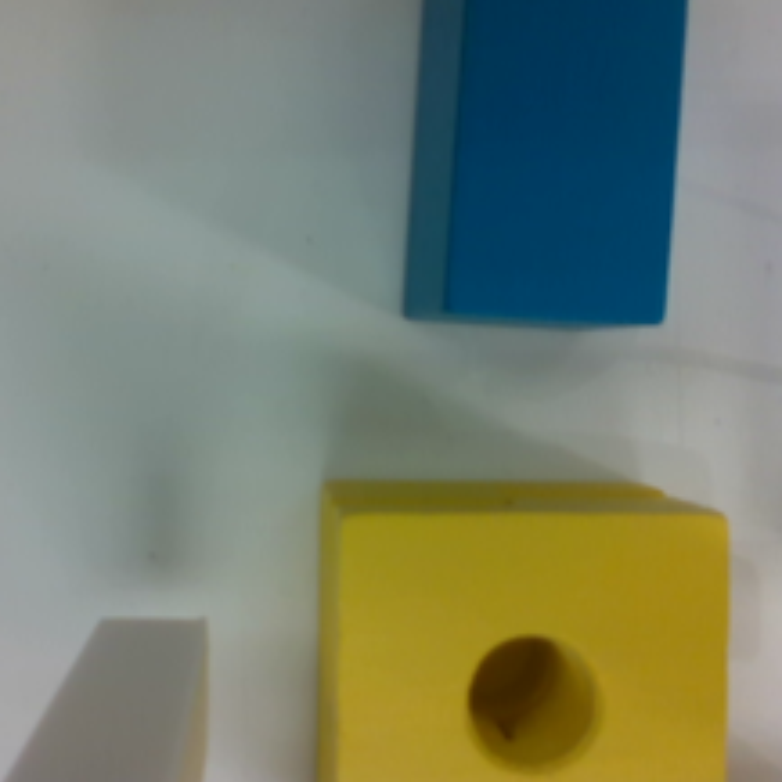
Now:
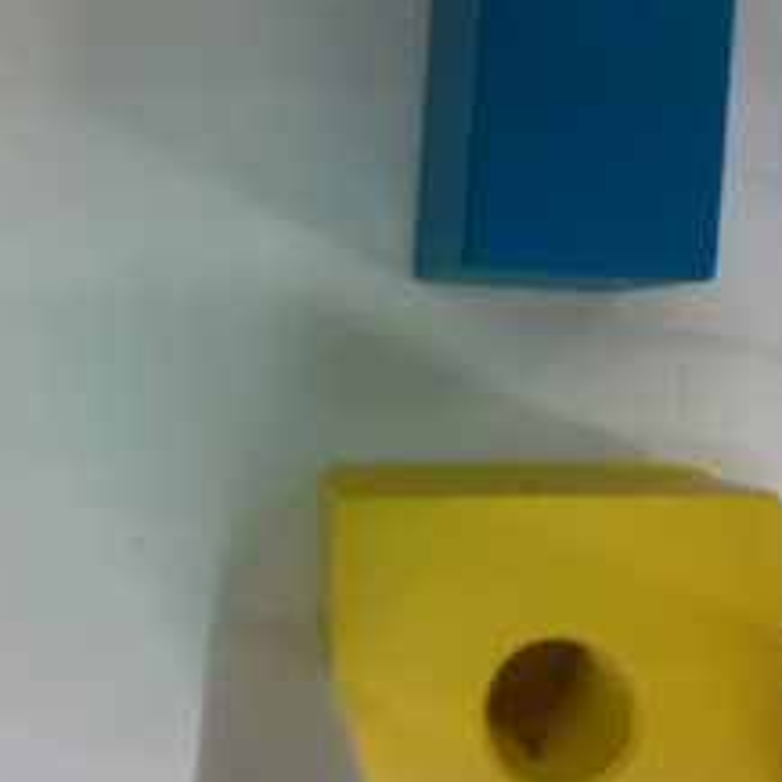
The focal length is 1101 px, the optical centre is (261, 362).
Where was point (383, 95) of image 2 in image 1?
[373, 154]
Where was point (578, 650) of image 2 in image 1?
[548, 646]
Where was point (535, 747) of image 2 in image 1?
[509, 732]
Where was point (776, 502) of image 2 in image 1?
[720, 519]
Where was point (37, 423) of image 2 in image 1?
[68, 450]
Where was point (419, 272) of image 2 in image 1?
[407, 311]
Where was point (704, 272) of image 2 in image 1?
[655, 316]
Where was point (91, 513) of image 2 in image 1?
[117, 530]
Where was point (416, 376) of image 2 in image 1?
[405, 404]
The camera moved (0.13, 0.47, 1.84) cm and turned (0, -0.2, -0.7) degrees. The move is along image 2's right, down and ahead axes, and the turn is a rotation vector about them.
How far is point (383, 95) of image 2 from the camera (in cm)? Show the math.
Match in image 1: (373, 154)
Lens distortion: small
Without the rotation = (373, 154) rotated by (0, 0.2, 0.7) degrees = (379, 155)
Parallax in y = 155 − 95 = 60 px
Pixels from centre = 155 − 362 = -207 px
Depth = (focal length × move down − pixels from centre × move ahead) / parallax = (1101 × 0.47 − (-207) × 1.84) / 60 = (517.47 − (-380.88)) / 60 = 898.35 / 60 = 15.0 cm
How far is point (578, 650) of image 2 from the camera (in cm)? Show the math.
Match in image 1: (548, 646)
Lens distortion: small
Without the rotation = (548, 646) rotated by (0, 0.2, 0.7) degrees = (549, 650)
Parallax in x = 549 − 578 = -29 px
Pixels from centre = 549 − 261 = 288 px
Depth = (focal length × move right − pixels from centre × move ahead) / parallax = (1101 × 0.13 − 288 × 1.84) / (-29) = (143.13 − 529.92) / (-29) = -386.79 / (-29) = 13.3 cm
